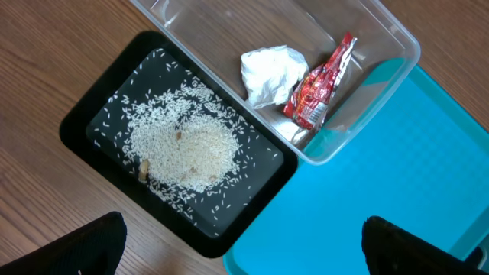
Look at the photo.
forward gap from the fingertips along the gripper's axis to the black tray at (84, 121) - 242 millimetres
axial distance tip to the red wrapper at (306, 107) - 252 millimetres
side shift to align with the black tray - left 221 millimetres
